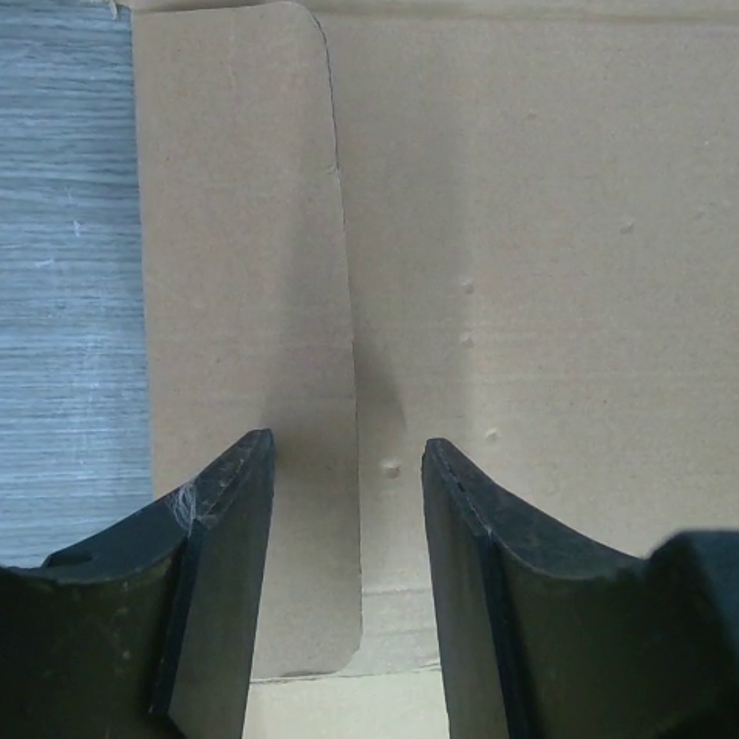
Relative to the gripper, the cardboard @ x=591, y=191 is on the right.
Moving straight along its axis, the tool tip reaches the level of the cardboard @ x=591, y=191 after 7.7 centimeters.
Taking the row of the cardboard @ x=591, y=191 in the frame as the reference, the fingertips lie below it.
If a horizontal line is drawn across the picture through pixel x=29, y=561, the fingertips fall above it.
